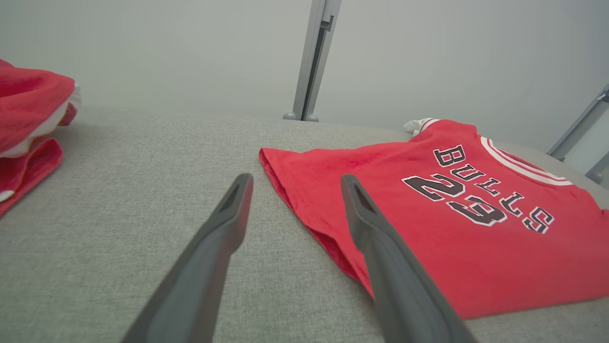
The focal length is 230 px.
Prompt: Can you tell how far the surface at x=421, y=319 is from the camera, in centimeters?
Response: 5

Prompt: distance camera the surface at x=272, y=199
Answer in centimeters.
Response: 23

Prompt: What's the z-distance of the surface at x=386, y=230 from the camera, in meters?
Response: 0.08

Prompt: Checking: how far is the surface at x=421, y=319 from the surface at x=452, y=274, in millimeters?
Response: 171

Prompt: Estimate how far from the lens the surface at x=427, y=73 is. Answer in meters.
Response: 0.69

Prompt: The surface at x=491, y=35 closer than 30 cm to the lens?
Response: no

